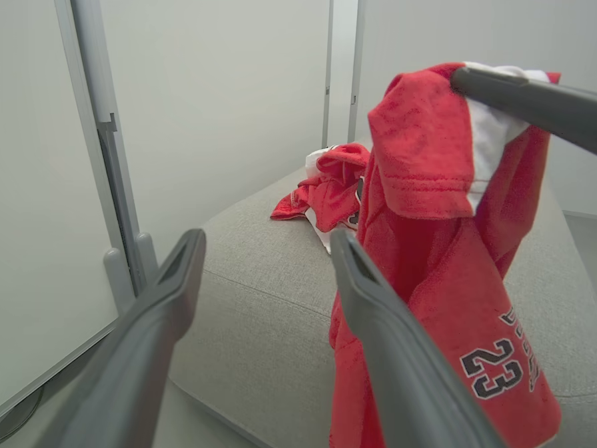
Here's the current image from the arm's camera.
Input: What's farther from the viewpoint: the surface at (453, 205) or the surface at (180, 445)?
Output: surface at (180, 445)
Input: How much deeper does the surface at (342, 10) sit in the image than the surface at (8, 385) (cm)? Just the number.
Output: 68.4
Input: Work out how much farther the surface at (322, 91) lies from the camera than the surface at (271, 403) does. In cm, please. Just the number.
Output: 100.1
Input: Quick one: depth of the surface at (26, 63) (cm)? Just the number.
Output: 43.6
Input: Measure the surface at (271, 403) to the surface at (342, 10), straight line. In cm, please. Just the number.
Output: 130.0
